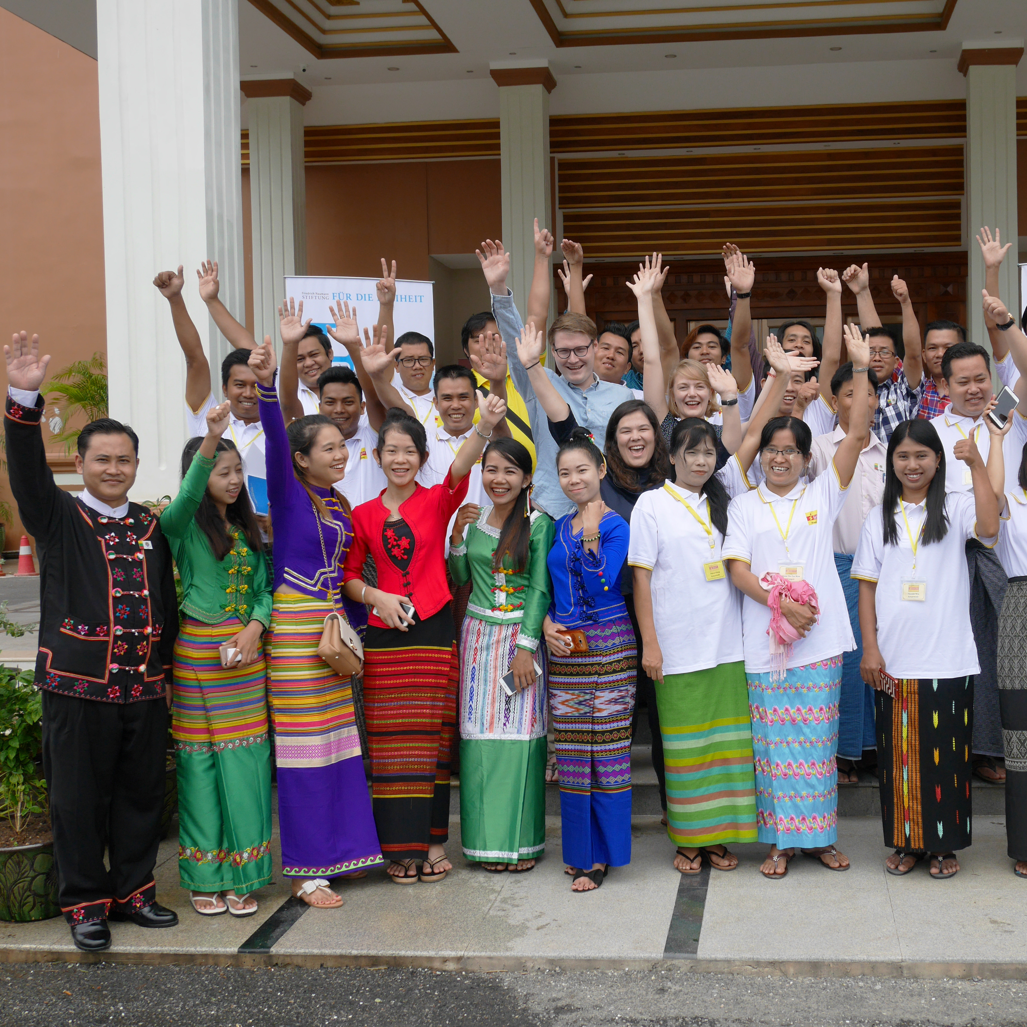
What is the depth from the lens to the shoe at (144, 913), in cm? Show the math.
Edges: (109, 913), (176, 913)
True span across the view ≈ 21.9 cm
Span in pixels = 176 − 109 = 67 px
Focal length ≈ 1420 px
Distance = focal length × true span ÷ span in pixels = 1420 × 21.9 ÷ 67 = 464.1 cm
